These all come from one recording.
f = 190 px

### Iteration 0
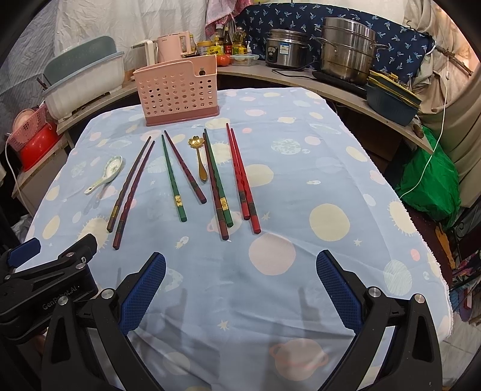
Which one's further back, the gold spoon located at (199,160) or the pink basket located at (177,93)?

the pink basket

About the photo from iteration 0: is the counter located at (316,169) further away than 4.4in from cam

yes

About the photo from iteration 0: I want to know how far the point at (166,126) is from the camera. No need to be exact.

15in


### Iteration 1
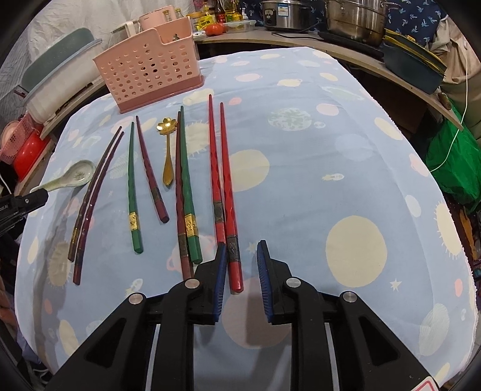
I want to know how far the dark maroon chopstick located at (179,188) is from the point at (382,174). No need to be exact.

8in

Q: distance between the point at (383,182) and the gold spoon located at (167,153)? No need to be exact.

9in

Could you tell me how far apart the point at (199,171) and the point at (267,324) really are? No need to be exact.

6in


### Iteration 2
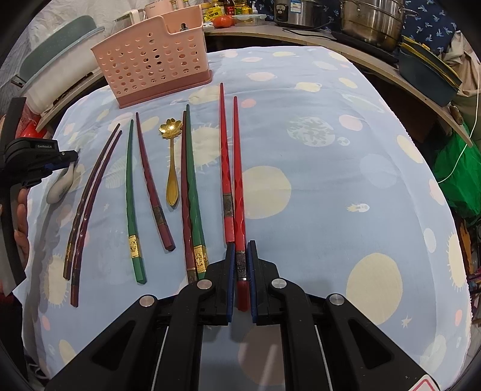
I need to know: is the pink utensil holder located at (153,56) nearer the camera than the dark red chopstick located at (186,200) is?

no

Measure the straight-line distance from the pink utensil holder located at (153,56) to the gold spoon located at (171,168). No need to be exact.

8in


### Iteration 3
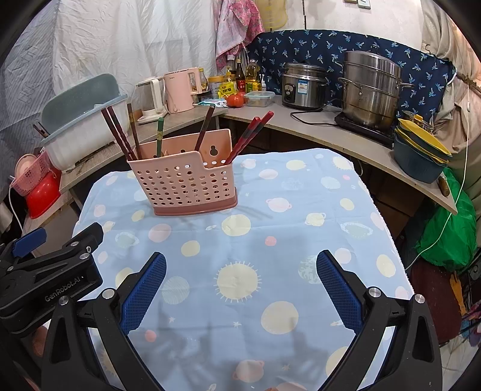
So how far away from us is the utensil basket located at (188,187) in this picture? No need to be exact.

13in

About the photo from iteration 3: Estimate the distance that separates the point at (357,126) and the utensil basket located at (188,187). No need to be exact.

28in

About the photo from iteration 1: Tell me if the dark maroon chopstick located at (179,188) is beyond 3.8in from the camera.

yes

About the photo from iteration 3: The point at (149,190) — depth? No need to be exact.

13in

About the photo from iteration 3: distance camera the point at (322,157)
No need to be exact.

19in

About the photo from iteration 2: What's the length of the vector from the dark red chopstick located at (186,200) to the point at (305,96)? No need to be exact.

8in

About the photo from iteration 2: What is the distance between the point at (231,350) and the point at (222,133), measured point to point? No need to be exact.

8in

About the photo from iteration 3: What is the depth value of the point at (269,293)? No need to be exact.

10in

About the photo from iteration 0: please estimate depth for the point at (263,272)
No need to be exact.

7in

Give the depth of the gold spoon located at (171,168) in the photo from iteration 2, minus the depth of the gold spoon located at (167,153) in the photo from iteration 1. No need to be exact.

-1in

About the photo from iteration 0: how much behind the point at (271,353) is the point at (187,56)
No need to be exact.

29in

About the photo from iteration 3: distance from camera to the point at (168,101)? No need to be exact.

32in

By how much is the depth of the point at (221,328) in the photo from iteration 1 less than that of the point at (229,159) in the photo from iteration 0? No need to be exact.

8in

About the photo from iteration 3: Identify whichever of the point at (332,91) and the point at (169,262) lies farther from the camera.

the point at (332,91)

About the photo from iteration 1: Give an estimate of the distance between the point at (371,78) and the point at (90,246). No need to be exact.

32in

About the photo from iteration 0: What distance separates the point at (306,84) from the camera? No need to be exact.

24in

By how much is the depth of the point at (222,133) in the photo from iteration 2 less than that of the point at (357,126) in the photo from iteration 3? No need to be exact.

17in

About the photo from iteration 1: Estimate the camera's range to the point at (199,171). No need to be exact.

7in

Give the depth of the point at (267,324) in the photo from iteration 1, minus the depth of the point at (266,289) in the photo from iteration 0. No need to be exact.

-2in

